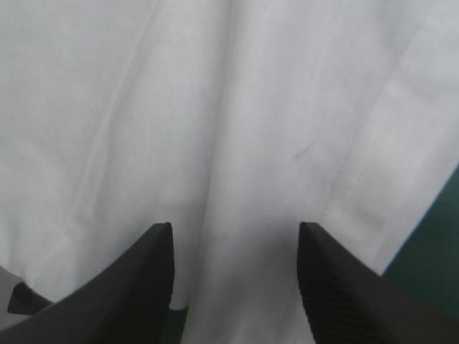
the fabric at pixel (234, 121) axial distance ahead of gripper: 2.1 cm
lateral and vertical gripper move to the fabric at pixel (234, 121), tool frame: right by 0.1 cm; up by 3.9 cm
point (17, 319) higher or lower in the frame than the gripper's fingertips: lower
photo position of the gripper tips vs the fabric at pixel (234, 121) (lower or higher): lower
